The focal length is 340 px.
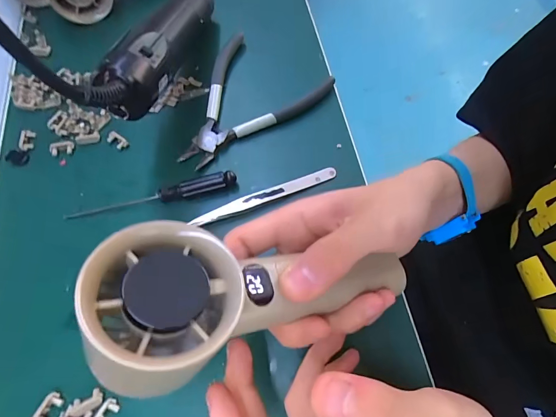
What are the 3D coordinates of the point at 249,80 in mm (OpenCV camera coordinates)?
(-56, -258, 696)

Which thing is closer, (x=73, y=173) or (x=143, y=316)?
(x=143, y=316)

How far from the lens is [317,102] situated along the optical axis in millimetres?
318

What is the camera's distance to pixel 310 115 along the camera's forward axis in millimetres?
324

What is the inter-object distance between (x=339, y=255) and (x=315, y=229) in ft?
0.09

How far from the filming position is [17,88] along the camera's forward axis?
0.33 metres

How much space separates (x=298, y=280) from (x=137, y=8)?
37.1cm

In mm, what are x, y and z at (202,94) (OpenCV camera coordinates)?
(-70, -107, 329)

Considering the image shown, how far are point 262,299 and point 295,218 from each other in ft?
0.16

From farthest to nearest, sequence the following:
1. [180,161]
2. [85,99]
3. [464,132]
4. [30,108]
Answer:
1. [464,132]
2. [30,108]
3. [180,161]
4. [85,99]

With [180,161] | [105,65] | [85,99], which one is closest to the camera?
[85,99]

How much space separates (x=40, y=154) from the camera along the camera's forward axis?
309 mm

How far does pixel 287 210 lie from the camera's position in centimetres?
18.8

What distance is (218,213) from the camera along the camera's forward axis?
26.9 centimetres

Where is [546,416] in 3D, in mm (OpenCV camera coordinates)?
(250, 194, 299)

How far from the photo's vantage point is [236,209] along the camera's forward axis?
0.27 metres

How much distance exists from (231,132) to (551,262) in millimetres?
274

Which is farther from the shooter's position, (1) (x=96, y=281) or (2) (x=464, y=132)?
(2) (x=464, y=132)

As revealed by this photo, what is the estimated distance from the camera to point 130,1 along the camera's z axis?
380 mm

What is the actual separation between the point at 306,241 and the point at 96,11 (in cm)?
34.5

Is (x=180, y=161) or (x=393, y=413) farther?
(x=180, y=161)

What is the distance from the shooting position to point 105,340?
0.12 m

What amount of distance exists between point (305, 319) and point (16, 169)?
0.28m
